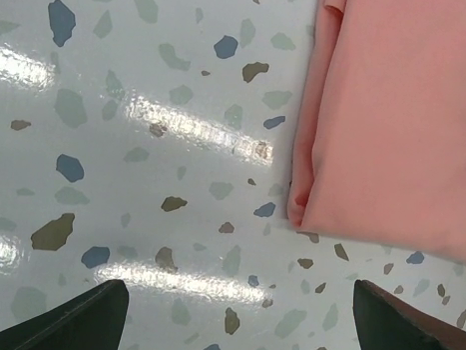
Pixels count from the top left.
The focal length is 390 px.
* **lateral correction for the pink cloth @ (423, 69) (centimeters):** right: 12.6
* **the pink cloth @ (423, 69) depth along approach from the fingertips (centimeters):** 18.3
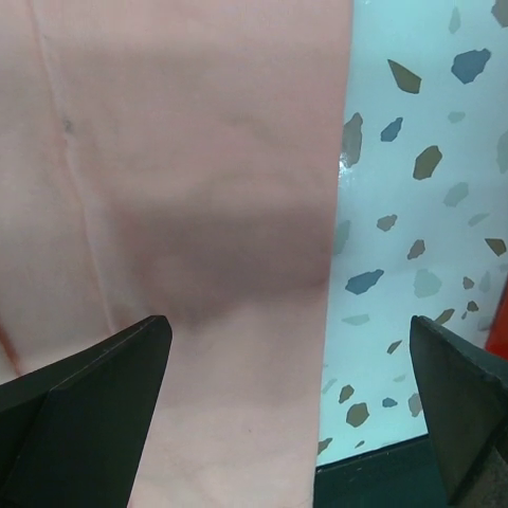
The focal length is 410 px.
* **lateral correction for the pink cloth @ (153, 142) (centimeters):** left: 4.4
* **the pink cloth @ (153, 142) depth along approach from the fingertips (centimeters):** 4.0
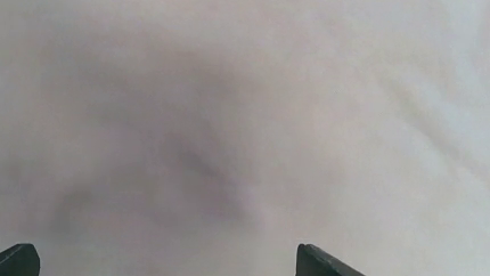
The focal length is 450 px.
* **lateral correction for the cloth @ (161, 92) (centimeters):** left: 0.2
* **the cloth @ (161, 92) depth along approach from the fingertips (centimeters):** 4.9
